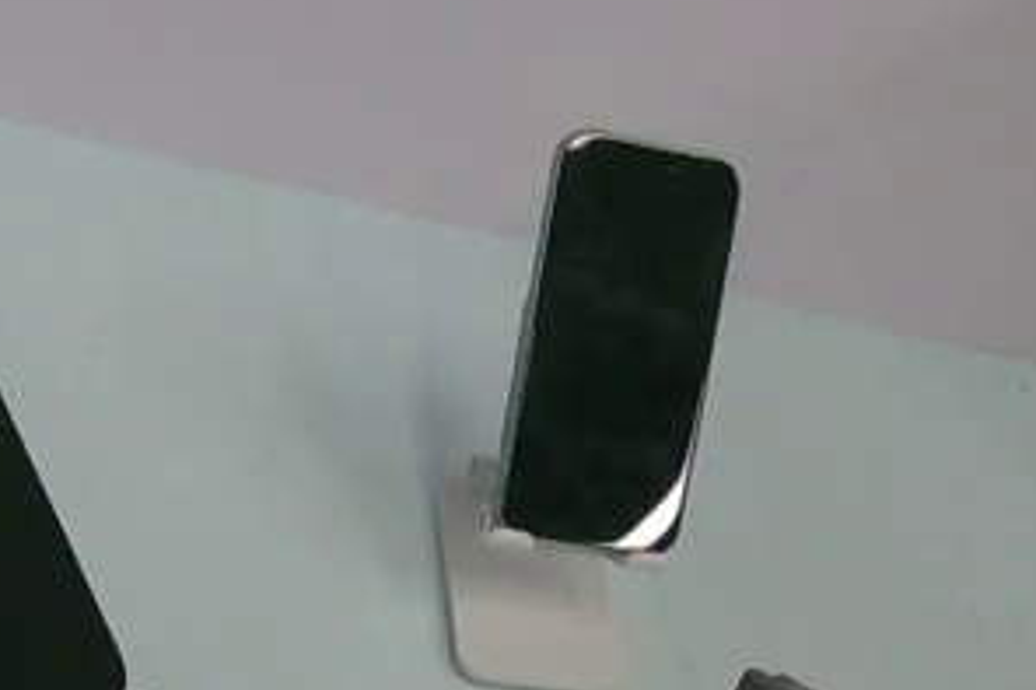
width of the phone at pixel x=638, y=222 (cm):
7.1
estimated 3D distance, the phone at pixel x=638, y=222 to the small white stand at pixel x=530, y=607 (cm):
15.3
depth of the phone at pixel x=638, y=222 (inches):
19.2
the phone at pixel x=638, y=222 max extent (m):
0.143
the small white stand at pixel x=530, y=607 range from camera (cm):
53.9
